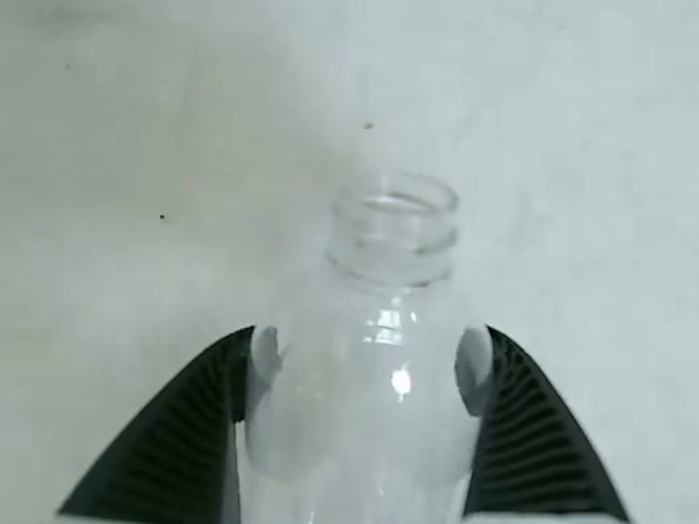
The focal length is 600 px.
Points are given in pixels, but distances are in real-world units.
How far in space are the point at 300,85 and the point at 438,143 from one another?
0.119 ft

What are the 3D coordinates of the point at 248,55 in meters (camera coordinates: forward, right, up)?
(0.144, -0.024, 0.048)

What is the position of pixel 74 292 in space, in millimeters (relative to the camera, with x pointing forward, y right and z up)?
(161, -72, -8)

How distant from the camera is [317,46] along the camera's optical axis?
0.471 feet

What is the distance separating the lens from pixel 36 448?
0.574ft

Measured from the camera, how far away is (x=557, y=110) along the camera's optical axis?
5.80 inches

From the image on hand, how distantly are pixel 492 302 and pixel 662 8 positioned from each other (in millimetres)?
80

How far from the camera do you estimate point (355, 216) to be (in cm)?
15.0

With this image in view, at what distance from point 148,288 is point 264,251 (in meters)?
0.03

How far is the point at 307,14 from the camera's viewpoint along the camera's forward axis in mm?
141

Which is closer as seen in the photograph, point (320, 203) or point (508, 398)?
point (508, 398)

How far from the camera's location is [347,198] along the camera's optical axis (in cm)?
15.1

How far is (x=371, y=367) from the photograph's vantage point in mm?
147

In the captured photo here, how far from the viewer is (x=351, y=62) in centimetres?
14.5

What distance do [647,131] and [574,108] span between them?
0.02 meters

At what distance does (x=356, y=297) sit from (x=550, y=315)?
55 mm

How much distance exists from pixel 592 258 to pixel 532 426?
0.241 feet

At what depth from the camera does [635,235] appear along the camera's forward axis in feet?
0.52

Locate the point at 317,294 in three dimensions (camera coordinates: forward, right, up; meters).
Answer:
(0.151, -0.008, -0.008)

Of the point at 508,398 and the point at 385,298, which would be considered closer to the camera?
the point at 508,398
